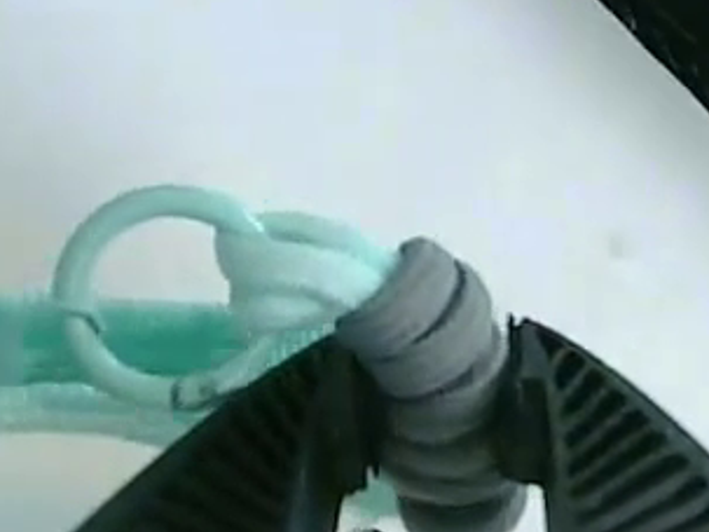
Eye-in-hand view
What's the distance to the grey ribbed toggle at pixel [427, 366] from the camera position?
A. 126 mm
B. 366 mm
C. 256 mm
D. 180 mm
A. 126 mm
What's the distance from my viewpoint to pixel [47, 66]?
A. 185 mm
B. 85 mm
C. 403 mm
C. 403 mm
Range to pixel [284, 301]?
A. 70 mm
B. 442 mm
C. 239 mm
D. 130 mm
D. 130 mm
What's the distance from my viewpoint to pixel [537, 284]?
A. 418 mm
B. 247 mm
A. 418 mm
